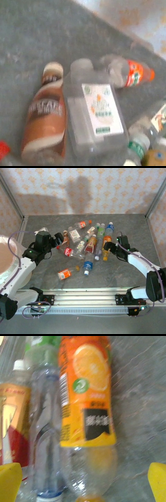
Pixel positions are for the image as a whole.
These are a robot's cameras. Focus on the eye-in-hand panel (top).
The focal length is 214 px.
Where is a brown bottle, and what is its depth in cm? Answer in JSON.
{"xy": [45, 117], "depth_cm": 28.1}
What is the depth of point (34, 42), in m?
0.39
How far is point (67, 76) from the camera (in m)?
0.34
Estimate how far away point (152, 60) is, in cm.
56.3
